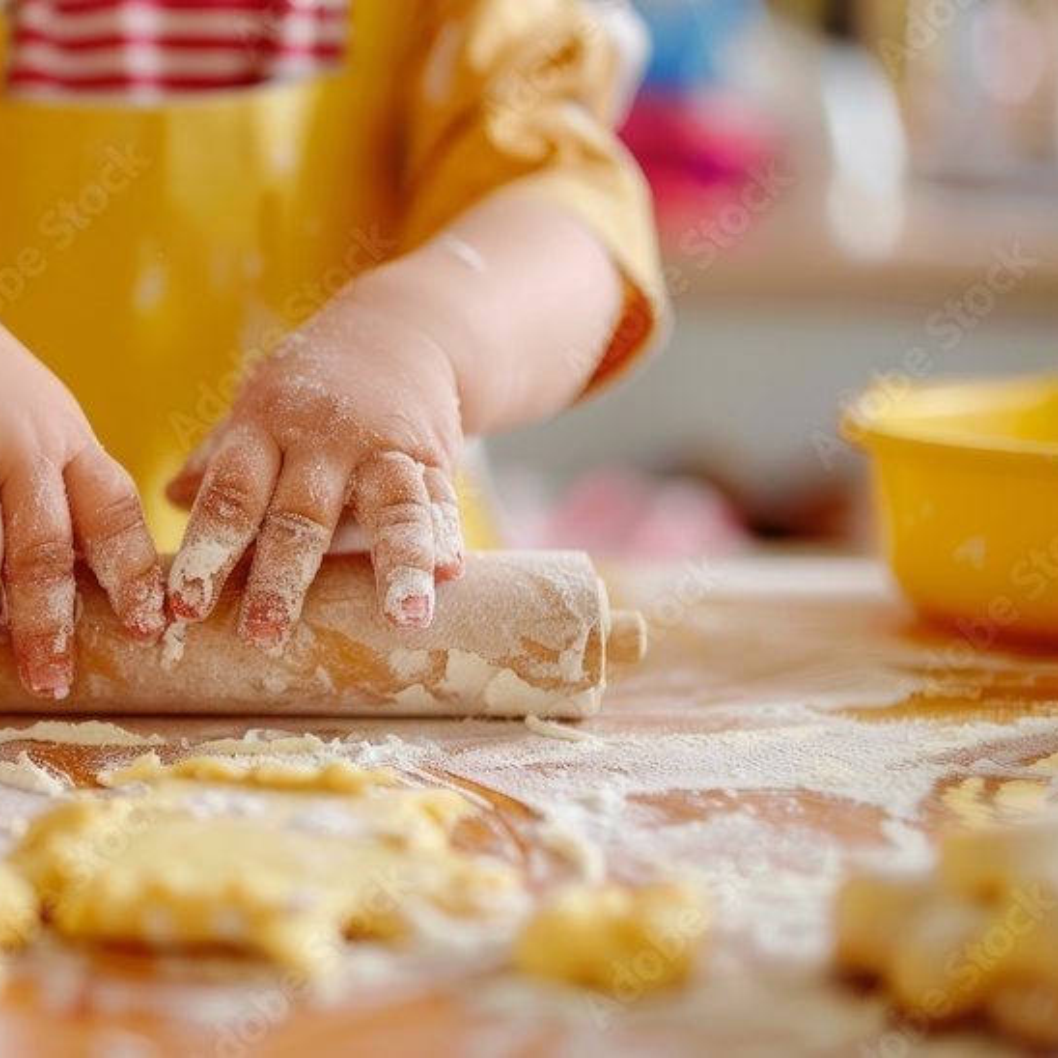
camera depth of the cookie dough shape at [257, 862] - 536mm
pixel [151, 222] or the rolling pin at [207, 659] nearer camera - The rolling pin at [207, 659]
pixel [946, 611] observed depth - 758mm
pixel [2, 205] distance from viewpoint - 783mm
direct distance the rolling pin at [207, 659]–the cookie dough shape at [257, 862] - 116mm
point-to-point distance pixel [111, 39]–pixel [2, 205] - 58mm
range to pixel [111, 39] - 794mm
point-to-point distance pixel [946, 611]–pixel [151, 222] - 242mm
